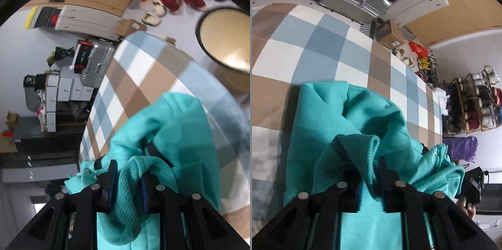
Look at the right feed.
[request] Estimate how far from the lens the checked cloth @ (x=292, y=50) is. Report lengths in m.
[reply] 0.117 meters.
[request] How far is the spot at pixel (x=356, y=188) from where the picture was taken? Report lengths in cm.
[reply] 7.3 centimeters.
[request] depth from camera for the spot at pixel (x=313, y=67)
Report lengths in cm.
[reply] 14.0 centimeters.
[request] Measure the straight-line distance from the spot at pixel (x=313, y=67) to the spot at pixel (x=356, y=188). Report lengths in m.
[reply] 0.152 meters.
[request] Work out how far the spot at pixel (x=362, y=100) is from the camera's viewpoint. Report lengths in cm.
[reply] 17.8 centimeters.
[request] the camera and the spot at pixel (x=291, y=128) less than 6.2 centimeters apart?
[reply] No.
